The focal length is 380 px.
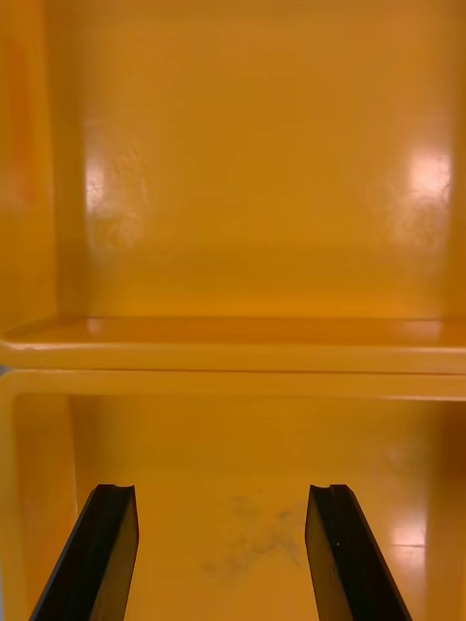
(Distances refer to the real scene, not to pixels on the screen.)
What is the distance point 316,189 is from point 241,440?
0.611 feet

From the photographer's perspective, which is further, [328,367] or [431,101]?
[431,101]

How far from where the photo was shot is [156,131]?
257 millimetres

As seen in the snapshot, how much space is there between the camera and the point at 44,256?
0.858 feet

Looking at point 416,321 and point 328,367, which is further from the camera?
point 416,321

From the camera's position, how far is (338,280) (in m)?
0.266

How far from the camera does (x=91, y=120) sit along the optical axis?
0.848 feet

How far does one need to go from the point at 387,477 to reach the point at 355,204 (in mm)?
201

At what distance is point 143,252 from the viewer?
0.269m

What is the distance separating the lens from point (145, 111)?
0.256m

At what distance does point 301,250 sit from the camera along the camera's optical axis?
0.865 ft

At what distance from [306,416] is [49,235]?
224 mm

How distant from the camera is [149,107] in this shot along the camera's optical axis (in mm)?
255

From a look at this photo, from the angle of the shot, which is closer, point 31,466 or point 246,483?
point 31,466

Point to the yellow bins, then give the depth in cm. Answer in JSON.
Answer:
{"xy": [234, 195], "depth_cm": 26.0}

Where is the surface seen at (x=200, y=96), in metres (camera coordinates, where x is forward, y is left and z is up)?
(0.253, 0.016, 0.142)

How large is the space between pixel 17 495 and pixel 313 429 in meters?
0.197

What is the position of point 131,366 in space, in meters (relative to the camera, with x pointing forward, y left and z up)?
(0.214, 0.052, -0.031)
